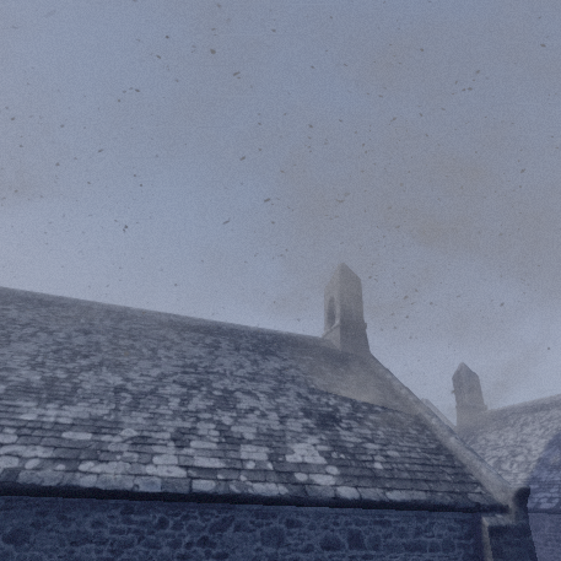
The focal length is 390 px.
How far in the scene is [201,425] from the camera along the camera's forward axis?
364 inches

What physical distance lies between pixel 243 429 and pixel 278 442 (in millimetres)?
895

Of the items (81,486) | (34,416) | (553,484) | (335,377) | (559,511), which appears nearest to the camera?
(81,486)

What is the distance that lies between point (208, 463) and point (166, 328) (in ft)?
23.3

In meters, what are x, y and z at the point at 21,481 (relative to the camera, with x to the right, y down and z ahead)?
(-4.33, 3.40, 6.55)

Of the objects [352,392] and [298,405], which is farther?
[352,392]

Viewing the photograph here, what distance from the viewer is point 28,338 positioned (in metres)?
11.2

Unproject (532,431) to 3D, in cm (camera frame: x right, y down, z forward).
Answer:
(1458, 884, 2245)

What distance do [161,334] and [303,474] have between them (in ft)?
24.1

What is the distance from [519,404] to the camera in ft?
86.1

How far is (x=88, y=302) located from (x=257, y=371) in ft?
23.3

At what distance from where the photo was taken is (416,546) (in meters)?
8.23

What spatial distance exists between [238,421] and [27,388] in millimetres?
4904

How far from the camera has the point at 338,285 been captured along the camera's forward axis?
17991mm

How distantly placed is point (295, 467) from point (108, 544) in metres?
3.83

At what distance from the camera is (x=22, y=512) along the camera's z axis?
6504 mm

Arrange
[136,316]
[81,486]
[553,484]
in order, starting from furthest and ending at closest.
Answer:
[553,484] > [136,316] > [81,486]

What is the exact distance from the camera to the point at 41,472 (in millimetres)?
6856

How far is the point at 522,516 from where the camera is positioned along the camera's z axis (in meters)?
8.92

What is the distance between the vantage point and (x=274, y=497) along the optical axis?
764cm

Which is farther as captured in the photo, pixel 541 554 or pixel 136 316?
pixel 541 554

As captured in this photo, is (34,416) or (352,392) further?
(352,392)

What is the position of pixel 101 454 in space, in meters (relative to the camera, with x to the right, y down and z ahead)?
(-3.47, 3.42, 7.60)
